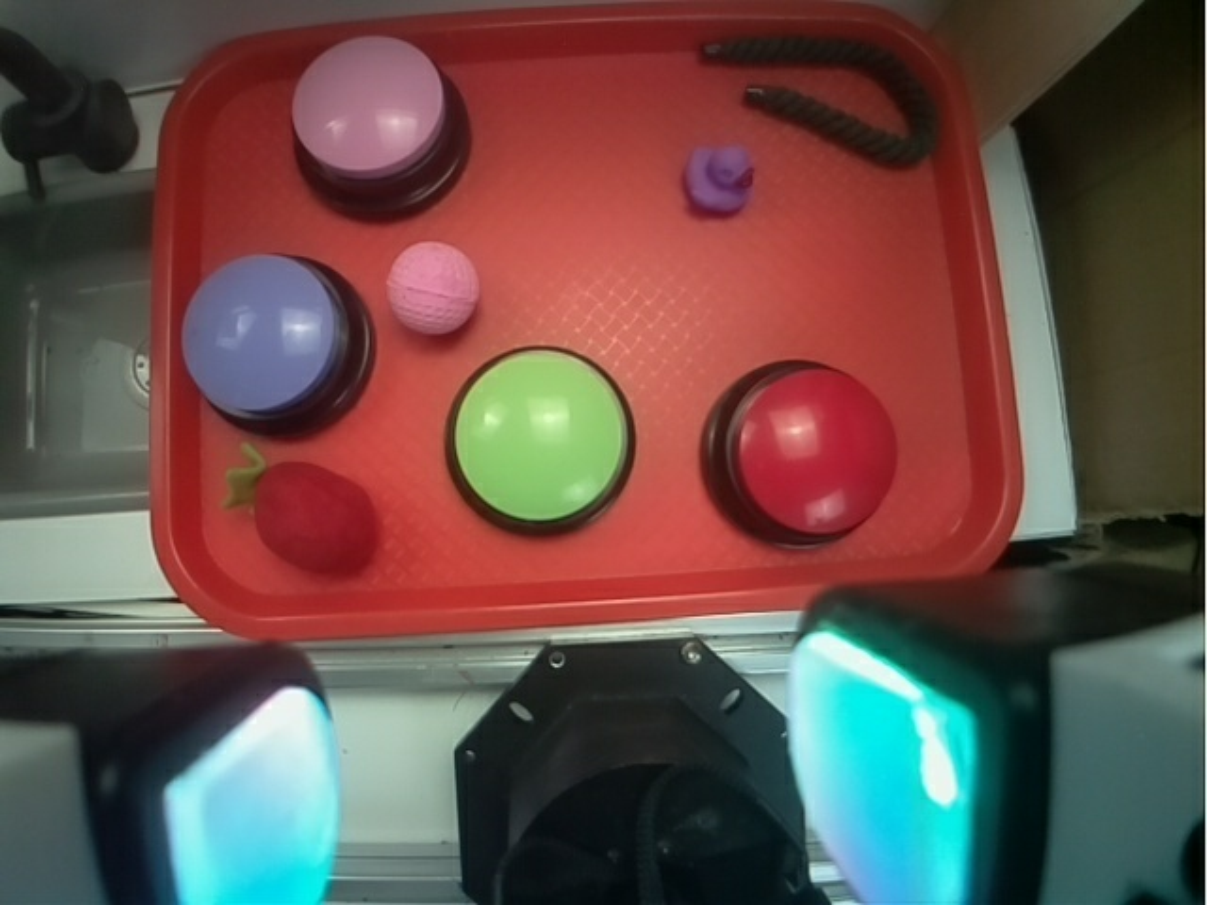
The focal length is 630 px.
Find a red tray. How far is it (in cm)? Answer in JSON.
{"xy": [623, 285], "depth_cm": 30.5}
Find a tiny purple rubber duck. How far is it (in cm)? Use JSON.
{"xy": [719, 180], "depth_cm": 29.0}
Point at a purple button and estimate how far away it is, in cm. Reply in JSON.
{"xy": [274, 336], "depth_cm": 27.9}
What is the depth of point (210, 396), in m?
0.285
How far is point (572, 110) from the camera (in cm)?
31.2
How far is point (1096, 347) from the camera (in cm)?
30.0
